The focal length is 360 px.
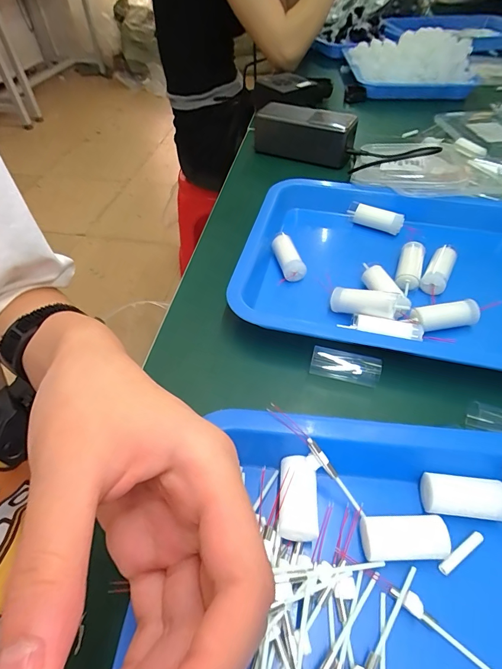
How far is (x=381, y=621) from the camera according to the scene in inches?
6.79

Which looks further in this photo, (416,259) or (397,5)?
(397,5)

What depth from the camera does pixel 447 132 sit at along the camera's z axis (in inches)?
21.46

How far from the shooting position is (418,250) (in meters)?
0.333

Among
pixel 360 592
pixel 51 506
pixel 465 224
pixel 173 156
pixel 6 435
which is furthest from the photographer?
pixel 173 156

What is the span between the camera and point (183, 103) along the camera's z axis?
89.7 centimetres

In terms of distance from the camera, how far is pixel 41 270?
11.06 inches

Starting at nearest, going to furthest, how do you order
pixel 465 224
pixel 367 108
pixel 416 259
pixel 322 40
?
pixel 416 259 → pixel 465 224 → pixel 367 108 → pixel 322 40

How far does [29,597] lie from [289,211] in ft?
1.301

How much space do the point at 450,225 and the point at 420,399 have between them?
23.0 cm

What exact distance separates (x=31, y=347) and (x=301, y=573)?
0.669 feet

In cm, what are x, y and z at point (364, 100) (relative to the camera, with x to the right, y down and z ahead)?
(20.5, -42.4, 65.2)

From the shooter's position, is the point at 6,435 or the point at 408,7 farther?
the point at 408,7

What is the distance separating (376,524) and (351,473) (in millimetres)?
33

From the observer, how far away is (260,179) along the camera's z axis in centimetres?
49.8

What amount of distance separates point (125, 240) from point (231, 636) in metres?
1.767

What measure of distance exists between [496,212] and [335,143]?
0.691ft

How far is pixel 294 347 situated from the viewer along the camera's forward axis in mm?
289

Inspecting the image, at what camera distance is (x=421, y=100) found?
2.171ft

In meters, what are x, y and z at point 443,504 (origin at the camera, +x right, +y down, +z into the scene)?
(0.108, 0.095, 0.202)

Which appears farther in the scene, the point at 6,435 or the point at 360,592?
the point at 6,435

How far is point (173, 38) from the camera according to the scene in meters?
0.811

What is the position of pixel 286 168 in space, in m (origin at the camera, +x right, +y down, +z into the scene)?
(0.050, -0.231, 0.500)
